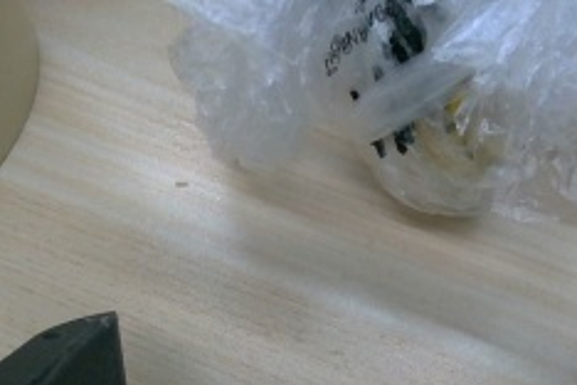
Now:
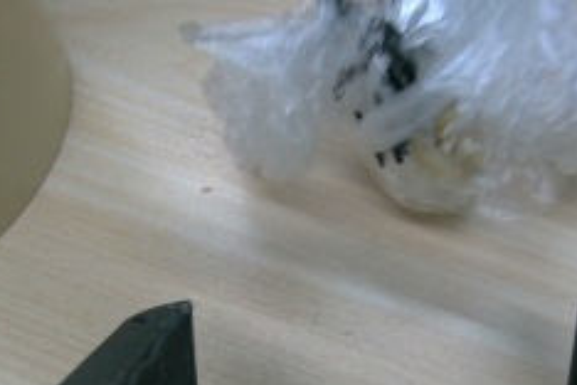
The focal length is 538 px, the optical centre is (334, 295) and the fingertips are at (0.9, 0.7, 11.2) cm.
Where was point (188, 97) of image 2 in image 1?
[169, 84]
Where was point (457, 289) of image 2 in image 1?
[467, 305]
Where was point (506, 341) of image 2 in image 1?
[523, 367]
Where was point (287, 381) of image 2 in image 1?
out of view
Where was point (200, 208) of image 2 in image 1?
[173, 204]
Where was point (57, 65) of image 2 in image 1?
[23, 44]
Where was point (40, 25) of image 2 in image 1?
[9, 3]
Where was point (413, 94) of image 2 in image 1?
[421, 65]
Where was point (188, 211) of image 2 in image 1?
[159, 207]
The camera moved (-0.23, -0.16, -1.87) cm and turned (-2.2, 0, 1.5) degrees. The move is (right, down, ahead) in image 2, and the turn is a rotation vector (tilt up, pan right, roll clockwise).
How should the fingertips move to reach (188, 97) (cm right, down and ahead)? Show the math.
Match in image 1: (169, 84)
Lens distortion: small
With the camera's turn undone = (169, 84) rotated by (2.2, 0, -1.5) degrees = (161, 64)
Shift in y = 64 − 97 = -33 px
Pixels from centre = 64 − 295 = -231 px
Depth = (focal length × move down − pixels from centre × move ahead) / shift = (538 × (-0.16) − (-231) × (-1.87)) / (-33) = (-86.08 − 431.97) / (-33) = -518.05 / (-33) = 15.7 cm
Right of the camera = (x − centre x) × depth / focal length = (188 − 334) × 15.7 / 538 = -4.3 cm
Down from the camera = (y − centre y) × depth / focal length = (97 − 295) × 15.7 / 538 = -5.8 cm
Offset = (right, down, depth) − fingertips = (-4.3, -5.8, 15.7) − (0.9, 0.7, 11.2) = (-5.2, -6.5, 4.5) cm
If I closed now, would that point be between the fingertips? no
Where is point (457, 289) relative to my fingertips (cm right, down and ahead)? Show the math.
Match in image 1: (467, 305)
Lens distortion: small
With the camera's turn undone = (467, 305) rotated by (2.2, 0, -1.5) degrees = (467, 281)
Shift in x = 467 − 457 = 10 px
Pixels from centre = 467 − 334 = 133 px
Depth = (focal length × move right − pixels from centre × move ahead) / shift = (538 × (-0.23) − 133 × (-1.87)) / 10 = (-123.74 − (-248.71)) / 10 = 124.97 / 10 = 12.5 cm
Right of the camera = (x − centre x) × depth / focal length = (457 − 334) × 12.5 / 538 = 2.9 cm
Down from the camera = (y − centre y) × depth / focal length = (289 − 295) × 12.5 / 538 = -0.1 cm
Offset = (right, down, depth) − fingertips = (2.9, -0.1, 12.5) − (0.9, 0.7, 11.2) = (2.0, -0.8, 1.3) cm
If I closed now, would that point be between the fingertips? maybe
